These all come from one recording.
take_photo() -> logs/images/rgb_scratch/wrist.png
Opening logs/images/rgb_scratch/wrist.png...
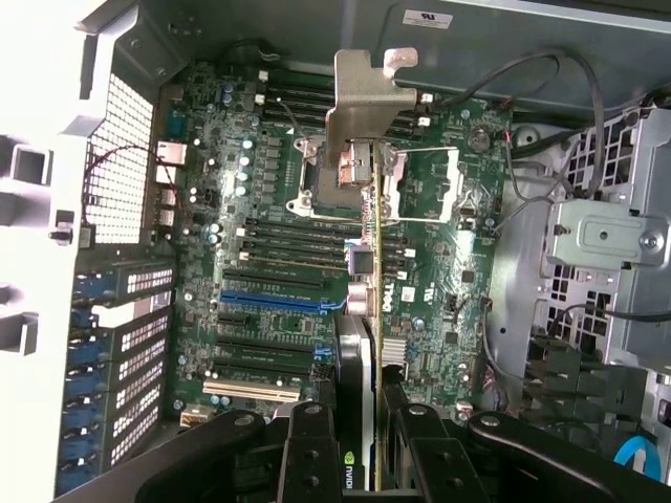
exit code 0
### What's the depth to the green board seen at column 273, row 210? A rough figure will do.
15 inches

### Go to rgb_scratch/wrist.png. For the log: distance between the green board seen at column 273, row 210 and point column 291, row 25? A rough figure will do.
6 inches

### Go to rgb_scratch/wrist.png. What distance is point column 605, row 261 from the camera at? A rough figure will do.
12 inches

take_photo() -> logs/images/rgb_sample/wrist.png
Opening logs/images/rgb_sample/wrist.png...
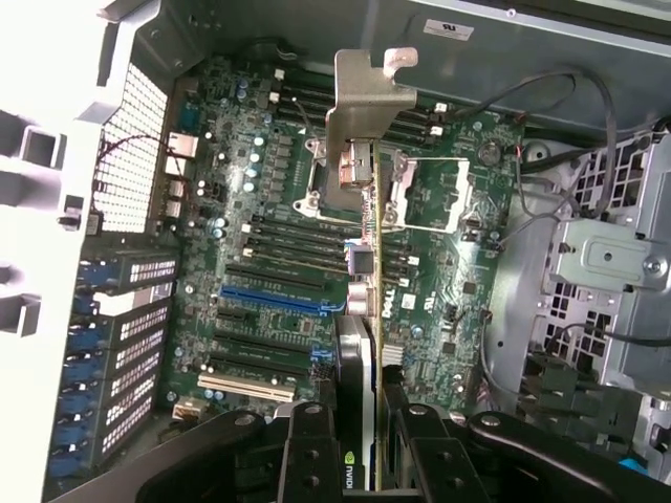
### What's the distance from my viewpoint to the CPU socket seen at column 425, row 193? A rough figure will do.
15 inches

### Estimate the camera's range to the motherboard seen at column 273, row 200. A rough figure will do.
14 inches

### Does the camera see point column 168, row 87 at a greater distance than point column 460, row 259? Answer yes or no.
no

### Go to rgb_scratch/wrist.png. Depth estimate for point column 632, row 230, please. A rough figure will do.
12 inches

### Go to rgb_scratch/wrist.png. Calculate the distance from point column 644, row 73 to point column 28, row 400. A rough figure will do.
23 inches

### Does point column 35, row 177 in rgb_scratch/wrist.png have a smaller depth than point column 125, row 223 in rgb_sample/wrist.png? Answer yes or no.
no

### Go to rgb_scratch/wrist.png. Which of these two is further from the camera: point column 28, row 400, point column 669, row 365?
point column 28, row 400

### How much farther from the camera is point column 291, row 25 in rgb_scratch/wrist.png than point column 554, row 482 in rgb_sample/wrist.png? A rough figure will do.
8 inches

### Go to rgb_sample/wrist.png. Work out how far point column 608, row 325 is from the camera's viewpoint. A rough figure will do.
12 inches

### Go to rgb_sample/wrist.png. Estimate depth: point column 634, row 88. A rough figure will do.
11 inches

